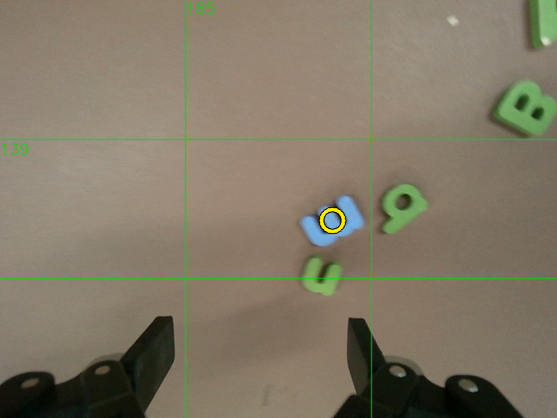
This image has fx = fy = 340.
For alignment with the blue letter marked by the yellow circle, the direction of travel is right.
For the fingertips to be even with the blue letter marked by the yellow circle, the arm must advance 7 centimetres.
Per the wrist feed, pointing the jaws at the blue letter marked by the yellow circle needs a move up.
